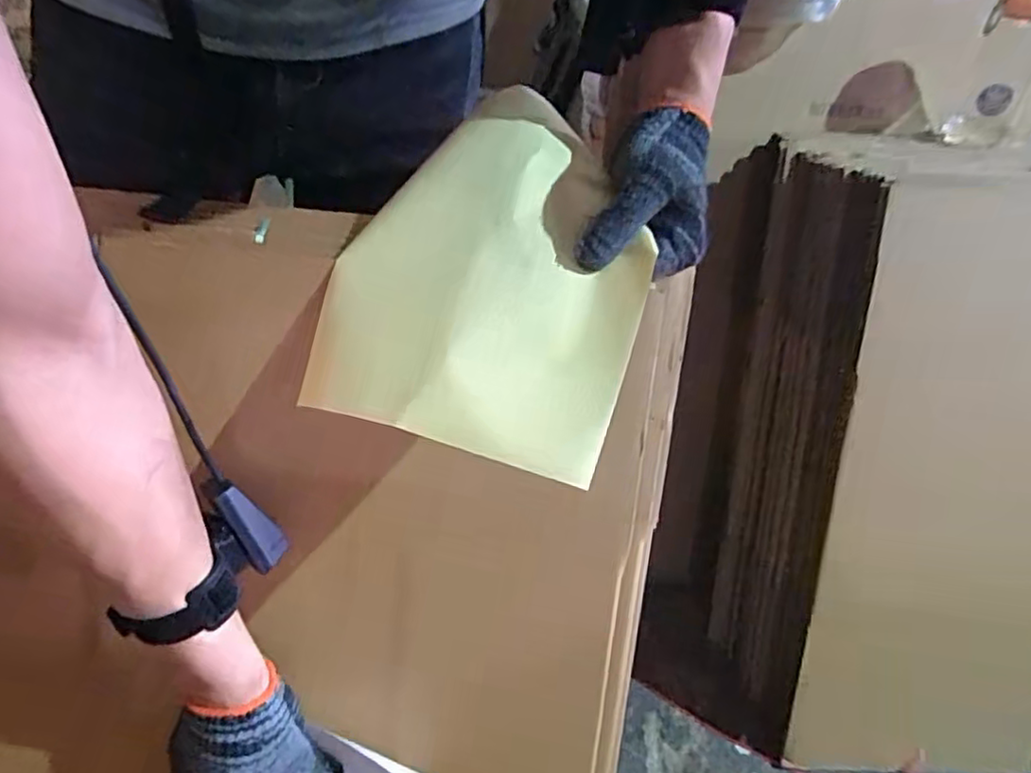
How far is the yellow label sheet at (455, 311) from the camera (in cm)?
42.1
